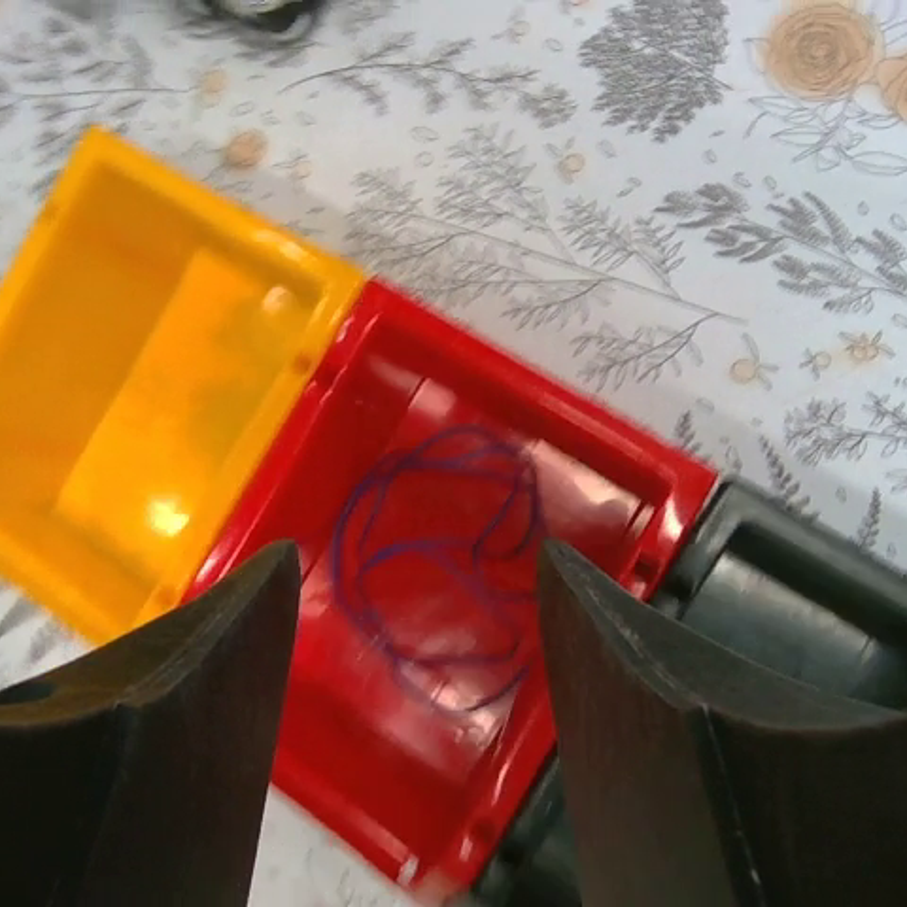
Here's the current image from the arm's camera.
Q1. Please tell me the depth of the yellow bin at (144,350) as seen from the camera.
A1. Estimated at 33.2 cm.

Q2. does the gripper need to shift right to line up with the yellow bin at (144,350)
Reply YES or NO.
A2. NO

